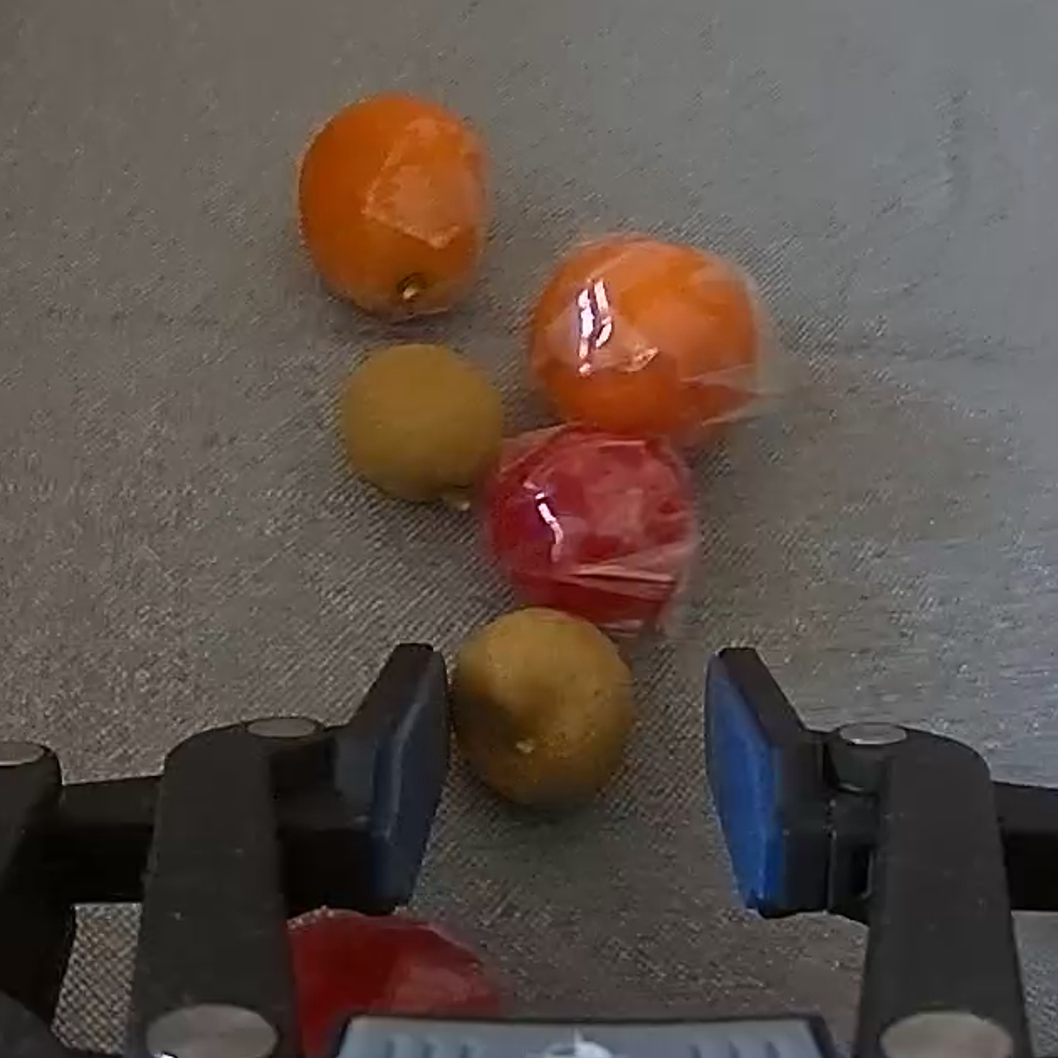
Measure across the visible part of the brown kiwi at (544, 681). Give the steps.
Actual size ≈ 2.8 cm
Endpoints: (544, 610), (544, 811)
Size in pixels = 811 - 610 = 201 px
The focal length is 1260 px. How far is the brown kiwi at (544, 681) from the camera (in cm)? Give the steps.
Depth = focal length × actual size / size in pixels = 1260 × 2.8 / 201 = 17.6 cm
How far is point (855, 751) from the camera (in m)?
0.10
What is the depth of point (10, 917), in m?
0.07
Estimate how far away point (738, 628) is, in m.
0.20
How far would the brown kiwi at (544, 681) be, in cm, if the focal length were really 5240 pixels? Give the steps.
Depth = focal length × actual size / size in pixels = 5240 × 2.8 / 201 = 73.0 cm
